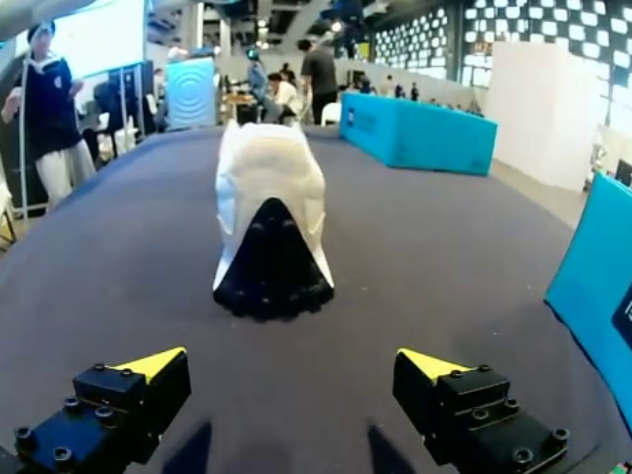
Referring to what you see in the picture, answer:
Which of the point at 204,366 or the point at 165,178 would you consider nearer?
the point at 204,366

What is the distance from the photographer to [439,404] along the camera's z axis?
7.3 cm

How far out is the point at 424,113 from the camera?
517 millimetres

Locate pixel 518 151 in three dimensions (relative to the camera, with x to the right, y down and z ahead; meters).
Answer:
(3.910, -1.663, 4.354)

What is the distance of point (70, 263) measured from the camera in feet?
0.733

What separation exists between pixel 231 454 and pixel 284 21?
806.6cm

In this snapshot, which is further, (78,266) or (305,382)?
(78,266)

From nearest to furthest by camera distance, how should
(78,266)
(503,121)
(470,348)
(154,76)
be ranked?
(470,348) → (78,266) → (154,76) → (503,121)

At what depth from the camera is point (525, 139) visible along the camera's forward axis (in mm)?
4112

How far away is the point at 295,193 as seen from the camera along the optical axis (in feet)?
0.569

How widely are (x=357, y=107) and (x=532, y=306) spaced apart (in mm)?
635

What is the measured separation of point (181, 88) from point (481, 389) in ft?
11.952

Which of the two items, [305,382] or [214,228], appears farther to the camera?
[214,228]

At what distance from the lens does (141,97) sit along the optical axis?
3754 mm

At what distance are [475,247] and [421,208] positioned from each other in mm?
106

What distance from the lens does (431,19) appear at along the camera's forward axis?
5.297 m

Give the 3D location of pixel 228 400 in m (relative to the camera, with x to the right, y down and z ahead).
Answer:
(-0.048, 0.092, 0.137)

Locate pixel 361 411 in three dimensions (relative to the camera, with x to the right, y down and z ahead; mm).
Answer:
(27, 97, 138)

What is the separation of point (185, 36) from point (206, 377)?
22.296ft

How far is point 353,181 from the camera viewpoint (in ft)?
1.530

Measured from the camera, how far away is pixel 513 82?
160.00 inches

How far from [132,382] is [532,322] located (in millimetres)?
288

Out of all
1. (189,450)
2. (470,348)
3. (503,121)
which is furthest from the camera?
(503,121)
